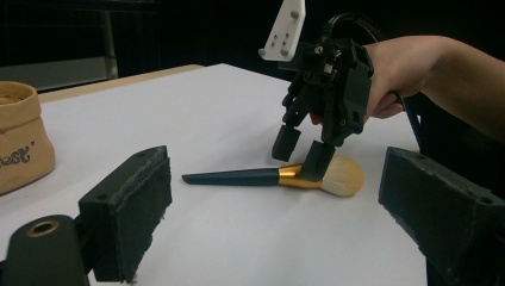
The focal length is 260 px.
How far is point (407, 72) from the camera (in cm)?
24.9
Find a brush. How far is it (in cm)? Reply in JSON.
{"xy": [342, 181], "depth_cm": 26.3}
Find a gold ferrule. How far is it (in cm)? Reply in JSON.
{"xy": [290, 180], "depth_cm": 26.6}
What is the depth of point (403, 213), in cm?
8.4
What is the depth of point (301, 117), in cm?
27.9
